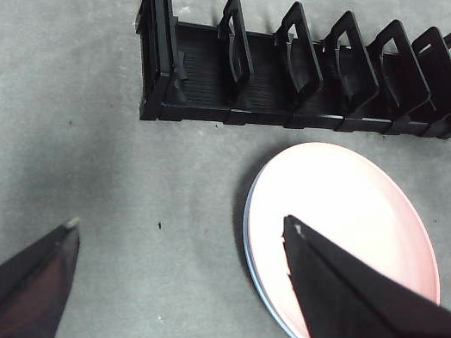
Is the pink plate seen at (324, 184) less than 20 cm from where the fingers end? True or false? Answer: False.
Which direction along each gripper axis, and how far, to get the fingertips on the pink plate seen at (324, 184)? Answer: Right 14.5 cm, then down 11.7 cm, then forward 25.4 cm.
